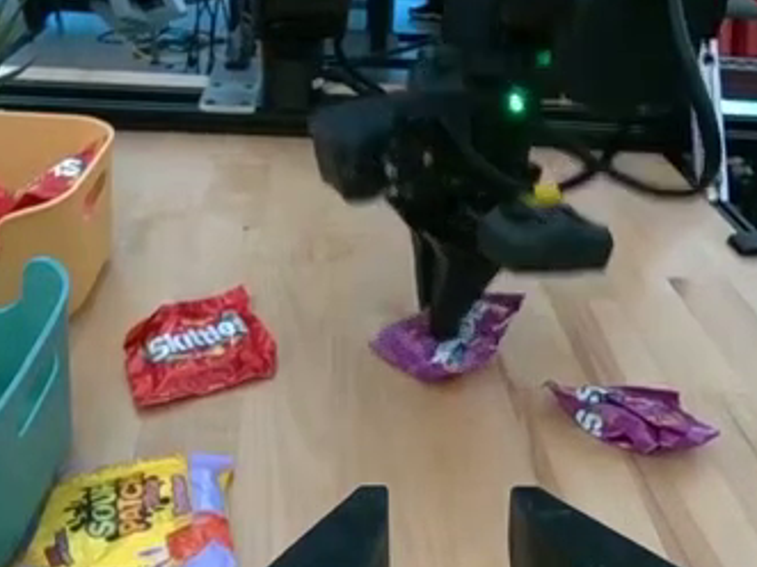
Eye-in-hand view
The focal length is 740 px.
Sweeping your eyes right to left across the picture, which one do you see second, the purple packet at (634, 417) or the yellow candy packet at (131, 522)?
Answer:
the yellow candy packet
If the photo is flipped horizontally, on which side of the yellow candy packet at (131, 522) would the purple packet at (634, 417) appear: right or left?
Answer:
left
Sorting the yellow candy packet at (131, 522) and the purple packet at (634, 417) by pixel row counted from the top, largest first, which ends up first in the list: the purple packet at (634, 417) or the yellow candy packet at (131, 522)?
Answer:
the yellow candy packet
